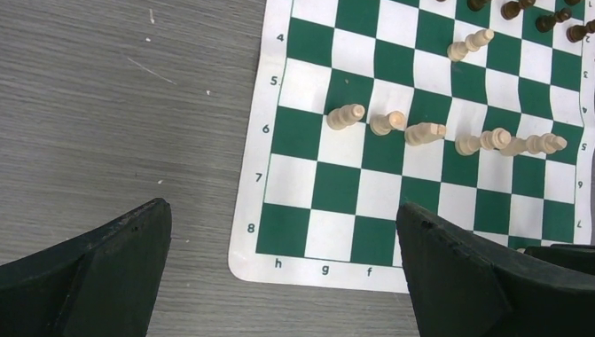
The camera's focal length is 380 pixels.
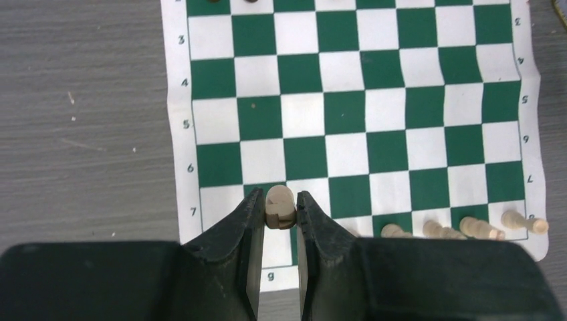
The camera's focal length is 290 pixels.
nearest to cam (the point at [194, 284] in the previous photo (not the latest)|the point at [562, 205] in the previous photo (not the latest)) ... the point at [194, 284] in the previous photo (not the latest)
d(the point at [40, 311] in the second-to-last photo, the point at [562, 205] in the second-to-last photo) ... 41 centimeters
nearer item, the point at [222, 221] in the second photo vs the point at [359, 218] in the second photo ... the point at [222, 221] in the second photo
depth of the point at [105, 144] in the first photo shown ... 26 centimeters
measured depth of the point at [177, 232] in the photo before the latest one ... 26 centimeters
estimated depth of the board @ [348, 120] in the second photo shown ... 25 centimeters
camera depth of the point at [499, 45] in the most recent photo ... 27 centimeters
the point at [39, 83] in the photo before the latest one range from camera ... 25 centimeters
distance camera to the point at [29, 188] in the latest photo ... 24 centimeters
